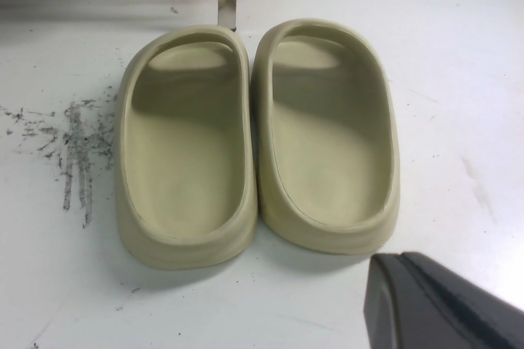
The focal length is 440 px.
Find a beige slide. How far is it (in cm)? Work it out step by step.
Location: (328, 148)
Opposite edges: (259, 141), (395, 131)
Size in pixels = √((395 - 259)² + (141 - 131)²) = 136 px
Real size ≈ 9.6 cm
Distance from the camera = focal length · real size / size in pixels = 440 · 9.6 / 136 = 31.1 cm
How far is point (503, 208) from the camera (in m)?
0.299
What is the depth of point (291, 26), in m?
0.340
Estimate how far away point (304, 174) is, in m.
0.294
